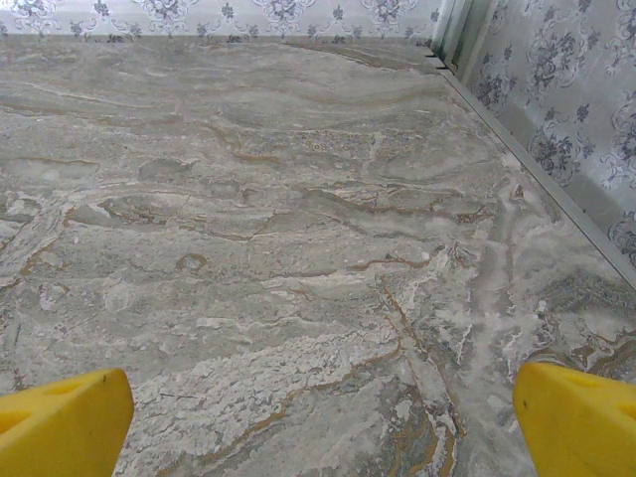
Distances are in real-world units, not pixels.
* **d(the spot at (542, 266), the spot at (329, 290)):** 124 millimetres
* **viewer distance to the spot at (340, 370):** 166 millimetres
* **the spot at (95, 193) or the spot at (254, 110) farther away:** The spot at (254, 110)
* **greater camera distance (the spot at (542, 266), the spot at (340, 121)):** The spot at (340, 121)
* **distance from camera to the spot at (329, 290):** 193 millimetres
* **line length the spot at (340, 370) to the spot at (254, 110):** 209 millimetres
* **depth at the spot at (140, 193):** 224 millimetres
